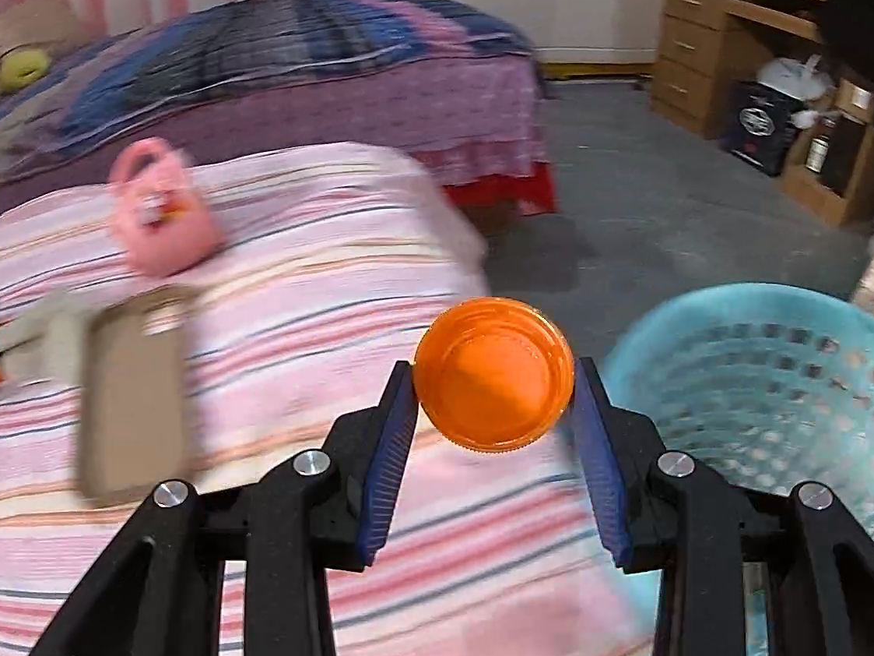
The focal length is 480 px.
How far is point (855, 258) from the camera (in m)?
1.168
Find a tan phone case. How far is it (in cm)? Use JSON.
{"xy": [135, 412], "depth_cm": 19.0}
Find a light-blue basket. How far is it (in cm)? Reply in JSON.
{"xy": [784, 387], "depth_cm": 29.4}
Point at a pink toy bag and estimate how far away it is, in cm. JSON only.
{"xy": [165, 226], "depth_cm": 25.4}
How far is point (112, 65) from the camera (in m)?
0.886
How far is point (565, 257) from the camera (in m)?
1.154
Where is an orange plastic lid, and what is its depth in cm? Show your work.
Pixel: (493, 366)
Endpoints: (437, 318), (548, 428)
Apparent span = √((548 − 437)² + (428 − 318)²) = 156 px
Real span ≈ 3.9 cm
Distance = focal length × real span ÷ apparent span = 480 × 3.9 ÷ 156 = 12.0 cm
